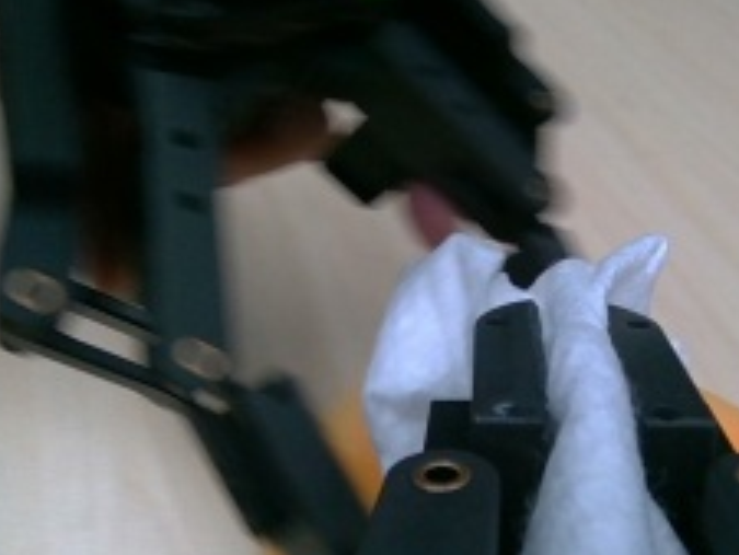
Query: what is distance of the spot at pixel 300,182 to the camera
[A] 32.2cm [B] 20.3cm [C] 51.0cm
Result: A
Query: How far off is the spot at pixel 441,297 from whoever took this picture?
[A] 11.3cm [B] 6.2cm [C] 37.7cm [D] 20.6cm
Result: A
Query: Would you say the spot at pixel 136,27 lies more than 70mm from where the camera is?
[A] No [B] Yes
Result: B
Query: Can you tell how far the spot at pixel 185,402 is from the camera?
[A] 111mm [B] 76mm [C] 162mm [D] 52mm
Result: A
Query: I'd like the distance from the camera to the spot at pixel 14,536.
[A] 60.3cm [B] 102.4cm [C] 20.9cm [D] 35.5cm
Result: C
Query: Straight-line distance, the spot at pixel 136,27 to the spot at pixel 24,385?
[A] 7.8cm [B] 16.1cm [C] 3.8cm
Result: B
